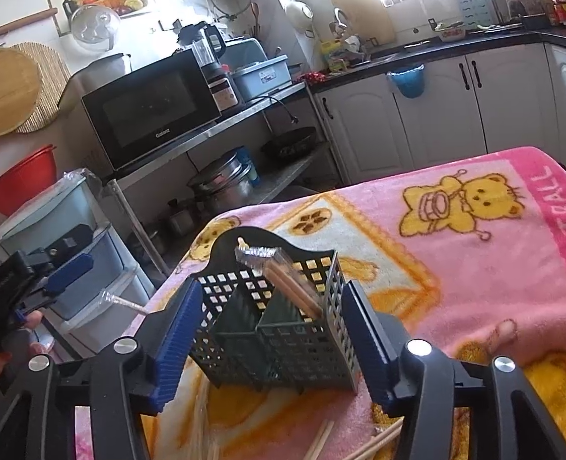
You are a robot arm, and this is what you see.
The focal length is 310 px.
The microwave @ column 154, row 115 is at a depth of 830 millimetres.
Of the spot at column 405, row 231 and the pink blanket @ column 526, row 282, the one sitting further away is the spot at column 405, row 231.
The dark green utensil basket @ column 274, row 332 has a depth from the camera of 239 millimetres.
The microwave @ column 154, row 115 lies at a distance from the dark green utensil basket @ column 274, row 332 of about 821 millimetres.
